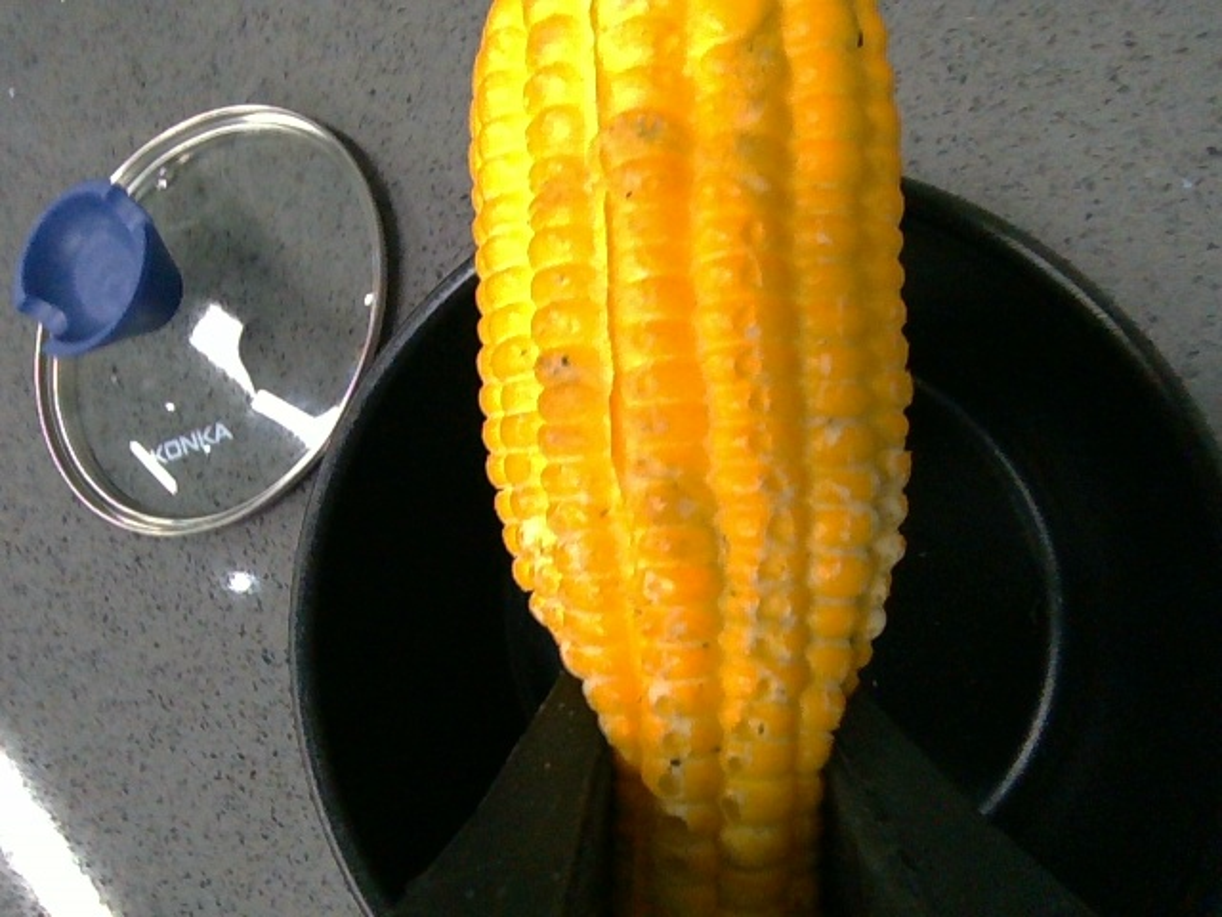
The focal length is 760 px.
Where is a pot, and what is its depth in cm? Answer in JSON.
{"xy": [1032, 575], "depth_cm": 18.7}
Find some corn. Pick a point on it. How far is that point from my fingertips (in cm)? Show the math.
Where the fingertips would meet: at (671, 638), depth ≈ 10.0 cm
Corn: at (692, 423), depth ≈ 7.2 cm
Forward = object depth - fingertip depth = 7.2 - 10.0 = -2.8 cm
Right of the fingertips ≈ 0.0 cm
Down from the fingertips ≈ -2.7 cm
Straight-line distance = sqrt(forward^2 + right^2 + down^2) = sqrt((-2.8)^2 + 0.0^2 + (-2.7)^2) = 3.9 cm
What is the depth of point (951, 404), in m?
0.197
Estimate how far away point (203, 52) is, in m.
0.333
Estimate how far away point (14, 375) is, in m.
0.348
